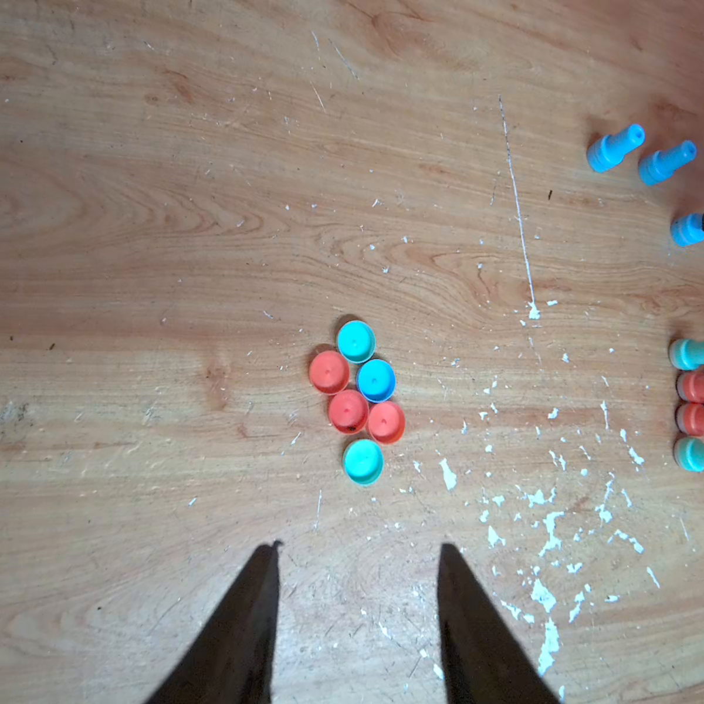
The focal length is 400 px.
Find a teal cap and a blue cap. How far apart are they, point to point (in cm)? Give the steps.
Teal cap: at (365, 453), depth ≈ 25.5 cm
Blue cap: at (376, 382), depth ≈ 26.5 cm
Offset across the image ≈ 4.2 cm
Depth offset = 26.5 − 25.5 = 1.0 cm
Straight-line distance = √(offset across the image² + depth offset²) = √(4.2² + 1.0²) = 4.3 cm
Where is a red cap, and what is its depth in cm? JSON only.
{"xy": [349, 404], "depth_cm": 25.7}
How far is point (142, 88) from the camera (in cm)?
24.8
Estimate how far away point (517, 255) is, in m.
0.318
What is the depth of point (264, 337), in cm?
25.1
